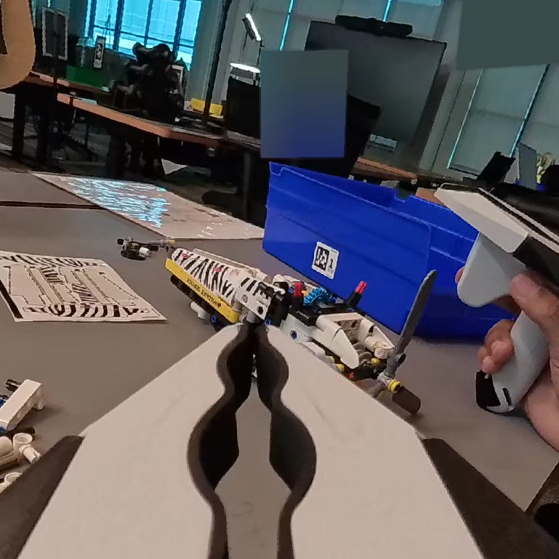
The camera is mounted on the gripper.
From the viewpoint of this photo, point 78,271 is 48.7 cm away.
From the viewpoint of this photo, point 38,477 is 8.2 cm away.
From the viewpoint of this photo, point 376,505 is 7.8 cm away.
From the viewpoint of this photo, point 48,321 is 37.7 cm away.
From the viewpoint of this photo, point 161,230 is 71.0 cm away.
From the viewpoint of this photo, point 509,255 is 38.0 cm away.
